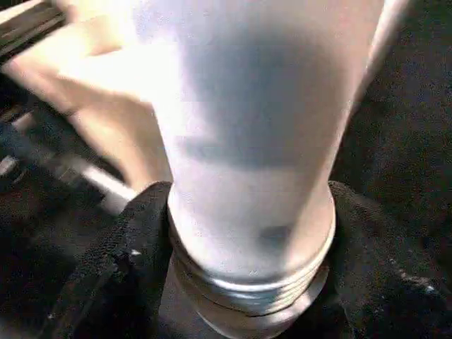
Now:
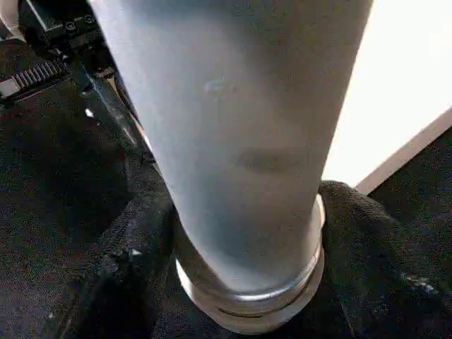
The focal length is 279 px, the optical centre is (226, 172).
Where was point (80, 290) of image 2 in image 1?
on the gripper
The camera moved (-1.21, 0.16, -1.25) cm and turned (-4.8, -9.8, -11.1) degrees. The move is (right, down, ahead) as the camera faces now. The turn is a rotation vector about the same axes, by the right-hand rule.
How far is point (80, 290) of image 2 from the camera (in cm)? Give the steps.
In image 1: it moves with the camera, so can't triangulate
Estimated depth ≈ 5.7 cm
